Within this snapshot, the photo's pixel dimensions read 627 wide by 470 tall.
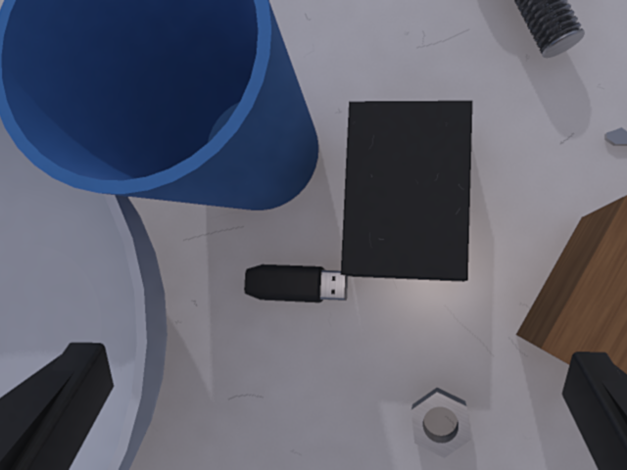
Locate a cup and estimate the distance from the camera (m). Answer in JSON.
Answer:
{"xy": [156, 99], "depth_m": 0.189}

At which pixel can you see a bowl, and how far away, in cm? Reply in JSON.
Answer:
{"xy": [35, 278], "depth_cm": 23.4}

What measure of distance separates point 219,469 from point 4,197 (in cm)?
14.0

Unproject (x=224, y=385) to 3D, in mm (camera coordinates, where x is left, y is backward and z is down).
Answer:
(34, -216, 58)

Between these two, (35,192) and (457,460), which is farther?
(35,192)

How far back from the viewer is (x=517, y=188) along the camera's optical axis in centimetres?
19.9

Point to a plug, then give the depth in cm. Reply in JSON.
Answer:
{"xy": [295, 283], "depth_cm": 20.2}

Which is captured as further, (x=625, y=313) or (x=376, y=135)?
(x=376, y=135)

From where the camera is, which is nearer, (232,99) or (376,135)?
(376,135)

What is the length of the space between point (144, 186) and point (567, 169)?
5.89 inches

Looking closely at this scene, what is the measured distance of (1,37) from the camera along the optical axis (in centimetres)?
13.4

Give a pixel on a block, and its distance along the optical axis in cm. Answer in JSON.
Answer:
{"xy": [408, 190], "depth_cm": 17.8}

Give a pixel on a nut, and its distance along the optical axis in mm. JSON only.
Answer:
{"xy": [432, 439], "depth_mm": 189}

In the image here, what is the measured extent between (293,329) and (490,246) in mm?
81

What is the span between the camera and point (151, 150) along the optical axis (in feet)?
0.607

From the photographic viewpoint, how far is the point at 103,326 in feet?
0.737

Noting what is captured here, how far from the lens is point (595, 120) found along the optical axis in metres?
0.195

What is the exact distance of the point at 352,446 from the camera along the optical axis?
203 mm

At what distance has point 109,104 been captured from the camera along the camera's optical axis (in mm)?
169

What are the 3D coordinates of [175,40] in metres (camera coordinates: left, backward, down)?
(0.043, -0.177, -0.062)

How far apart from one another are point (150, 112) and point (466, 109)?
0.345 feet

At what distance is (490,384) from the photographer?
7.65 inches
